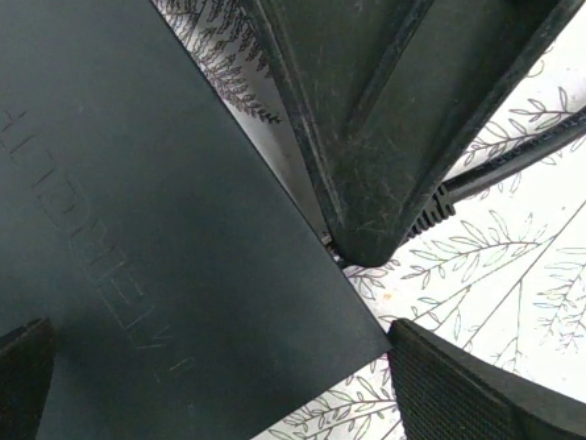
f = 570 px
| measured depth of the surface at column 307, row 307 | 14.3 centimetres |
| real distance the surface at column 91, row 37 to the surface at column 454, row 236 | 11.5 centimetres |
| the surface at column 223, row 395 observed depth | 14.1 centimetres |
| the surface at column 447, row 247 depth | 16.7 centimetres |
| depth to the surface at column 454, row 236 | 16.7 centimetres |
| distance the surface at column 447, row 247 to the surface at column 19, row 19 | 13.6 centimetres |
